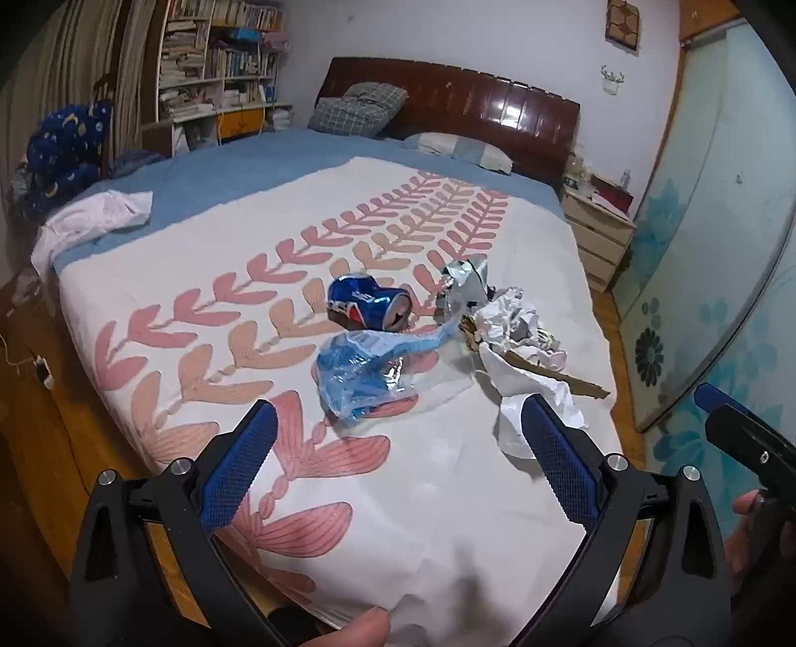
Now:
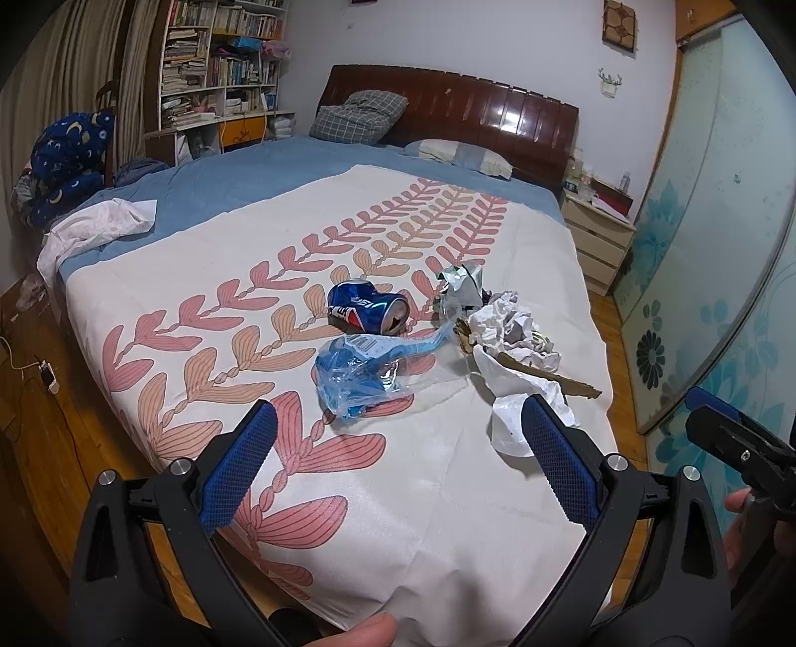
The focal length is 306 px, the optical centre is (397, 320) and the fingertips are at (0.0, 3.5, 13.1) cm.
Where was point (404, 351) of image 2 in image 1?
[408, 349]
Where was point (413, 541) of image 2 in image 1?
[418, 549]
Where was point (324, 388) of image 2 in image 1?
[325, 388]
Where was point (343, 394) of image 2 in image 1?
[346, 394]
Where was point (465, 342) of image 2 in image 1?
[471, 340]
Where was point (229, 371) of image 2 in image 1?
[225, 369]
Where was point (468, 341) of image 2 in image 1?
[474, 339]
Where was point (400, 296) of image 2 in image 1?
[403, 291]
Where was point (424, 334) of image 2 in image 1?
[426, 330]
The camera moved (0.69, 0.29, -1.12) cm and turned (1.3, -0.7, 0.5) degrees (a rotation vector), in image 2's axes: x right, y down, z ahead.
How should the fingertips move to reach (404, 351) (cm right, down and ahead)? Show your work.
Same point in image 1: (408, 349)
Lens distortion: small
Corrected for the turn = (408, 349) rotated by (-1.3, 0.7, -0.5) degrees = (412, 356)
Shift in x = 412 − 404 = 8 px, too small to triangulate
Depth ≈ 30.5 cm
Right of the camera = (x − centre x) × depth / focal length = (404 − 397) × 30.5 / 306 = 0.7 cm
Down from the camera = (y − centre y) × depth / focal length = (351 − 320) × 30.5 / 306 = 3.1 cm
Offset = (right, down, depth) − fingertips = (0.7, 3.1, 30.5) − (0.0, 3.5, 13.1) = (0.7, -0.4, 17.4) cm
Would closing now pinch that exact spot? no
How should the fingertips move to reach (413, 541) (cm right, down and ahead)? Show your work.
Same point in image 1: (418, 549)
Lens distortion: too large to triangulate
Depth ≈ 16.4 cm
Right of the camera ≈ 1.0 cm
Down from the camera ≈ 14.7 cm
Offset = (right, down, depth) − fingertips = (1.0, 14.7, 16.4) − (0.0, 3.5, 13.1) = (1.0, 11.2, 3.3) cm
Would closing now pinch that exact spot? no
